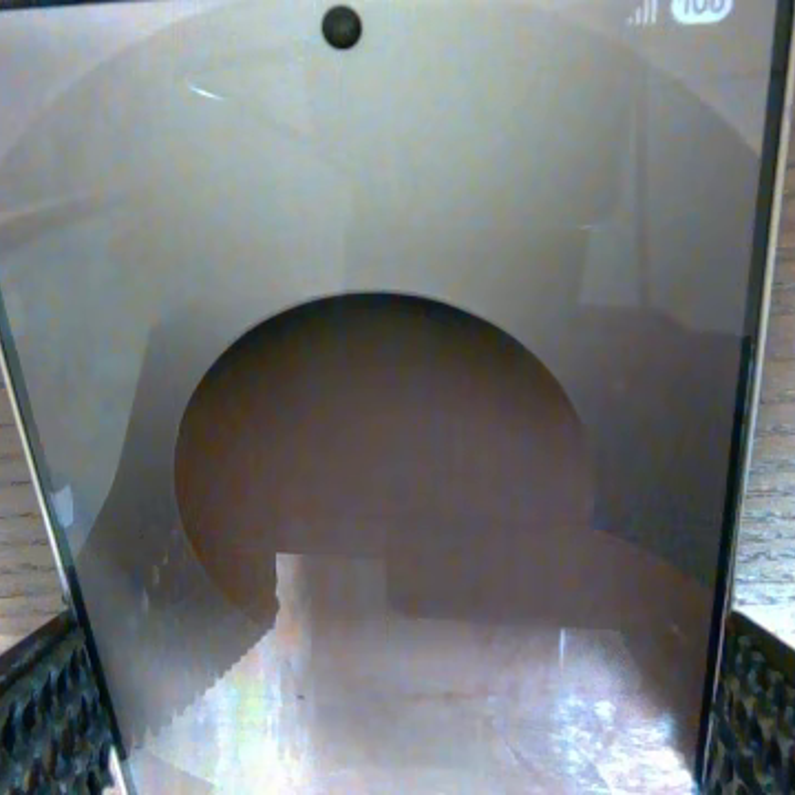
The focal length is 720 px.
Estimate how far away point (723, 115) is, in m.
0.064
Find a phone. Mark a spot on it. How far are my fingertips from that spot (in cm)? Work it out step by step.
Where the fingertips would meet: at (415, 652), depth: about 9.5 cm
Phone: at (369, 230), depth: about 6.6 cm
Ahead = object depth - fingertip depth = 6.6 - 9.5 = -2.9 cm
Right of the fingertips: about -0.4 cm
Down from the fingertips: about -4.9 cm
Distance = sqrt(ahead^2 + right^2 + down^2) = sqrt((-2.9)^2 + (-0.4)^2 + (-4.9)^2) = 5.7 cm
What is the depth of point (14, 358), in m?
0.073
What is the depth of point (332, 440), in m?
0.075
